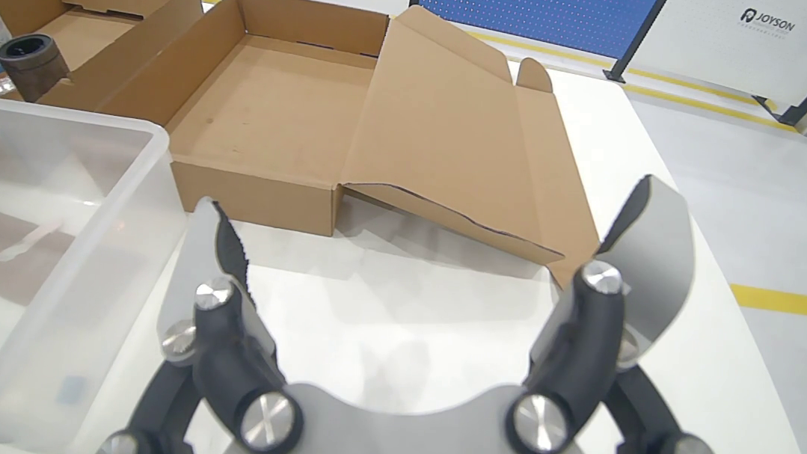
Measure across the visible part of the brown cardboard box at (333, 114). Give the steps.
Physical size ≈ 48.1 cm
Edges: (136, 74), (574, 163)
Apparent size = √((574 - 136)² + (163 - 74)²) = 447 px
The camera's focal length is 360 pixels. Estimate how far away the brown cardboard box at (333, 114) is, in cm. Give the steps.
Depth = focal length × physical size / apparent size = 360 × 48.1 / 447 = 38.7 cm
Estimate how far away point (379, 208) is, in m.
0.346
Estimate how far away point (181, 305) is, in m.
0.081
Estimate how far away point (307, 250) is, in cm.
30.5
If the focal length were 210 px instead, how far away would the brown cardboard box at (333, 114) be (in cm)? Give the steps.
Depth = focal length × physical size / apparent size = 210 × 48.1 / 447 = 22.6 cm
